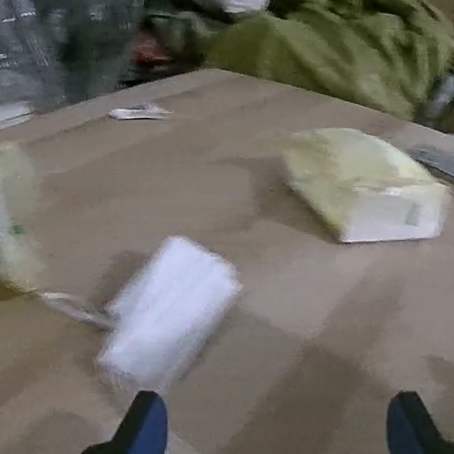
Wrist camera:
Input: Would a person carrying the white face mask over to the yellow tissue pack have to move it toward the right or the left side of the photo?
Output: right
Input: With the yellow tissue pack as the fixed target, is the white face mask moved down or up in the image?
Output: up
